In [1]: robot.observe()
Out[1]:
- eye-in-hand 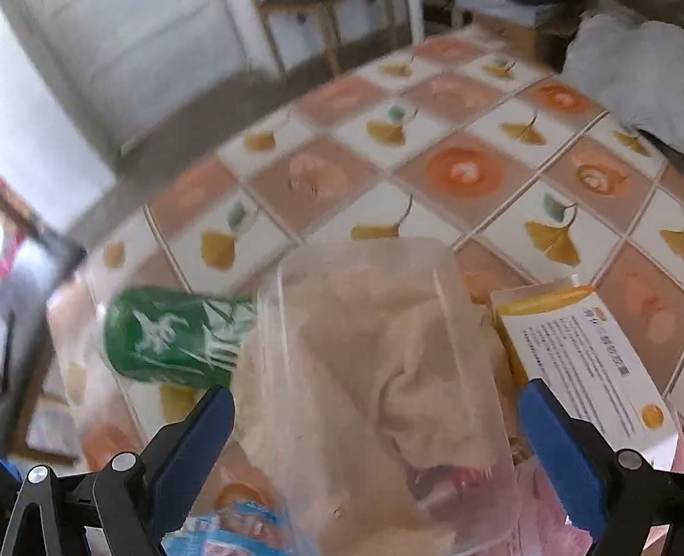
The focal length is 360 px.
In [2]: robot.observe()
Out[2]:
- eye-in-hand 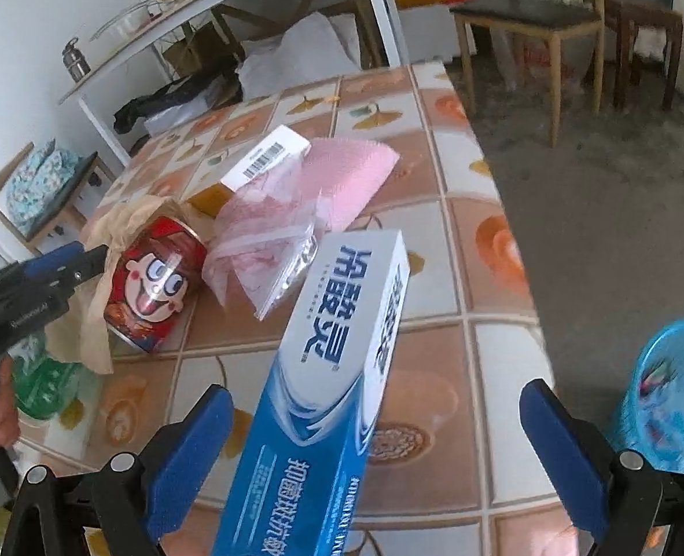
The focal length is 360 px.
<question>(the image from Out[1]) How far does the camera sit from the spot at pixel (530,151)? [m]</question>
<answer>Approximately 0.29 meters.</answer>
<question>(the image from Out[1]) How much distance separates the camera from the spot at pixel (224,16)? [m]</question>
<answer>Estimated at 1.29 meters.</answer>
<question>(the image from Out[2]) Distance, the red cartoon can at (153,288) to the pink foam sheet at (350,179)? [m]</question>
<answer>About 0.15 meters.</answer>
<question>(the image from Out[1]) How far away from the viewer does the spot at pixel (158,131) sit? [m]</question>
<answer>Looks like 1.50 meters.</answer>
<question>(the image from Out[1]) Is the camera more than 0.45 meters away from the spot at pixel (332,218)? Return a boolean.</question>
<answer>false</answer>
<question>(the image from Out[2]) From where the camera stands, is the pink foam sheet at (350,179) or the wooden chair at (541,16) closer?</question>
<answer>The pink foam sheet, it seems.</answer>
